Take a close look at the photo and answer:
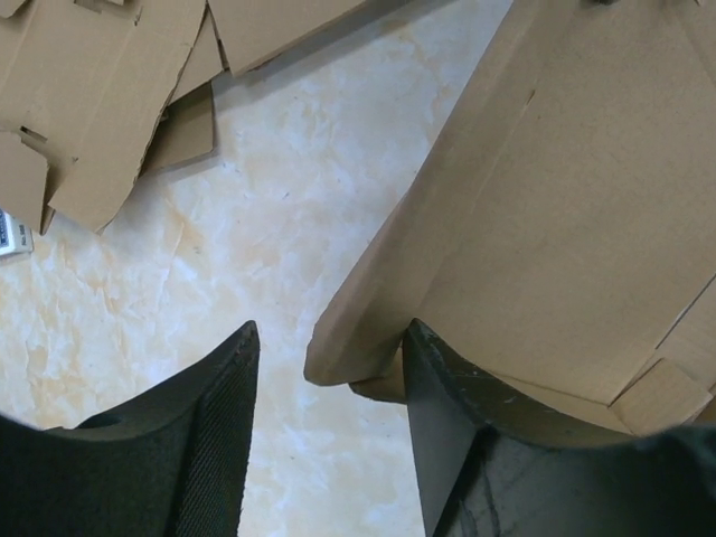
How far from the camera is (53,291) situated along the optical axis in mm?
408

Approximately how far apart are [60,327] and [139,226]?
12.4 cm

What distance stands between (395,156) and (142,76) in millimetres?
186

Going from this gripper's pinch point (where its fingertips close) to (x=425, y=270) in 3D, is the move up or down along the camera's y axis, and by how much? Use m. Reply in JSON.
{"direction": "up", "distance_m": 0.019}

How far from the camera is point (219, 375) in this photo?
0.10m

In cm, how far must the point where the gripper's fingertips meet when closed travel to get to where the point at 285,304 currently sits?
18.8

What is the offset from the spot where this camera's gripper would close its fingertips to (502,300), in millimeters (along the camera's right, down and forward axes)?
(61, -8, 32)

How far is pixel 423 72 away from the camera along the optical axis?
29.9cm

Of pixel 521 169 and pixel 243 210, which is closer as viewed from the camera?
pixel 521 169

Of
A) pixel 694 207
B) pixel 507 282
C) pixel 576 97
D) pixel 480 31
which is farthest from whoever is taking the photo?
pixel 480 31

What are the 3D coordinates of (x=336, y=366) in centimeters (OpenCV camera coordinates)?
(-0.6, 2.7, 13.5)

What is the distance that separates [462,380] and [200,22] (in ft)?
1.02

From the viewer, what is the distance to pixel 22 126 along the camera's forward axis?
35.8 centimetres

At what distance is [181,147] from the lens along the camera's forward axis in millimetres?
339

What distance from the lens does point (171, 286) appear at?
365 mm

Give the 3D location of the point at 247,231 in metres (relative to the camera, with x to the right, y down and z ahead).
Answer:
(-0.079, -0.027, 0.341)

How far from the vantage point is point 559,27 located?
12.1 centimetres

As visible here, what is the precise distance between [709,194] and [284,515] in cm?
31.2

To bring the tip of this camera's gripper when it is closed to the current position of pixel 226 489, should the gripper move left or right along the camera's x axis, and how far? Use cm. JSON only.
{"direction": "left", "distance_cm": 1.9}

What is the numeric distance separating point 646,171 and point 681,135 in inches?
0.70

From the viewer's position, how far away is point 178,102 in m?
0.34

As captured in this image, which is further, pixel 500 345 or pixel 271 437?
pixel 271 437

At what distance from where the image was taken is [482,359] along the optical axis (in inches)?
7.56

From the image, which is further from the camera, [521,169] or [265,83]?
[265,83]

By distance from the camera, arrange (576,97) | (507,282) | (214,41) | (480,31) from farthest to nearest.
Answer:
1. (214,41)
2. (480,31)
3. (507,282)
4. (576,97)

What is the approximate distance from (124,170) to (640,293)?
31.6cm

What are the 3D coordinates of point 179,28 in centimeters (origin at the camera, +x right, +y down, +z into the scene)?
(-12.1, -16.2, 31.9)
